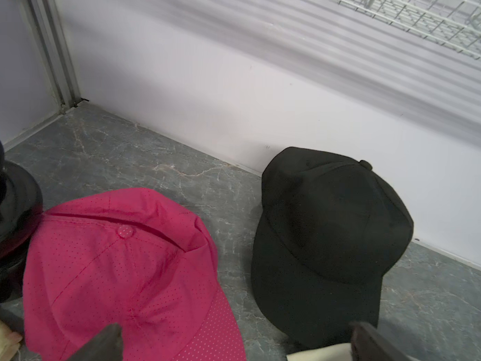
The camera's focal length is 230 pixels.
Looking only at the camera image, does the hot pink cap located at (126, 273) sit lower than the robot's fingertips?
No.
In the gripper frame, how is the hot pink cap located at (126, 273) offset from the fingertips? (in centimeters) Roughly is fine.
Left: 11 cm, down: 8 cm, forward: 12 cm.
